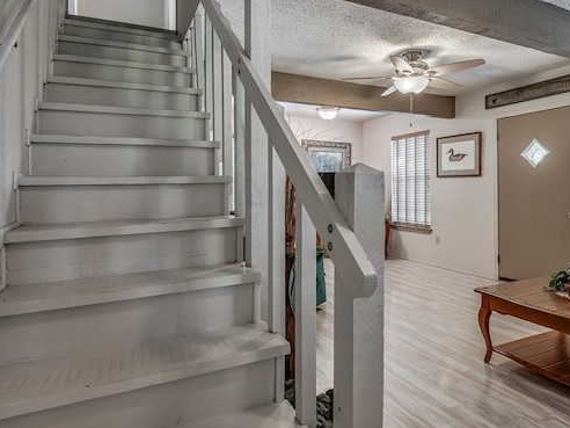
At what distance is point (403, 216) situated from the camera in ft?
21.4

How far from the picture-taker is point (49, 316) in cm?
122

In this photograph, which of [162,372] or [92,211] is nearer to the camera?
[162,372]

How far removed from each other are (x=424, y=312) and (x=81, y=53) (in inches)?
141

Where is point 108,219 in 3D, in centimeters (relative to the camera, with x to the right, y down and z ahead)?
(-74, 2, 171)

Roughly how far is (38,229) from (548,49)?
3275 mm

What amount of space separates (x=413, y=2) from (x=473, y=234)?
12.5 feet

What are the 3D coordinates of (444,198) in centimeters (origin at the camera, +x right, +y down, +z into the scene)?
(233, -22, 560)

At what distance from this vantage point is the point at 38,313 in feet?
3.94

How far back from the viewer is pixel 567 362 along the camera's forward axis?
2.35 metres

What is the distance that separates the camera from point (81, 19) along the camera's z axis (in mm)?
3439

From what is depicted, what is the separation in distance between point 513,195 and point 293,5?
3.50 m

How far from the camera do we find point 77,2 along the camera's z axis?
4810mm

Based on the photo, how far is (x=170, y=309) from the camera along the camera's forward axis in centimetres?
135

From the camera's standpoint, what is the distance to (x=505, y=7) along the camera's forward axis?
2.41 metres

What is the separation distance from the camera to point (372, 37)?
3222mm

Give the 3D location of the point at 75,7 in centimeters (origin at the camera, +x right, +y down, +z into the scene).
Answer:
(-241, -239, 457)

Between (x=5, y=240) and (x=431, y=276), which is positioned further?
(x=431, y=276)

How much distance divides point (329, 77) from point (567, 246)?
10.4ft

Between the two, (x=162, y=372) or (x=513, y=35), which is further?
(x=513, y=35)

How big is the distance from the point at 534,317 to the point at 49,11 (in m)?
3.48

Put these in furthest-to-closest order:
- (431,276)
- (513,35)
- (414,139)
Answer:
(414,139), (431,276), (513,35)

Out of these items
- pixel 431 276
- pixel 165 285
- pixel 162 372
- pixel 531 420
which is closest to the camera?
pixel 162 372
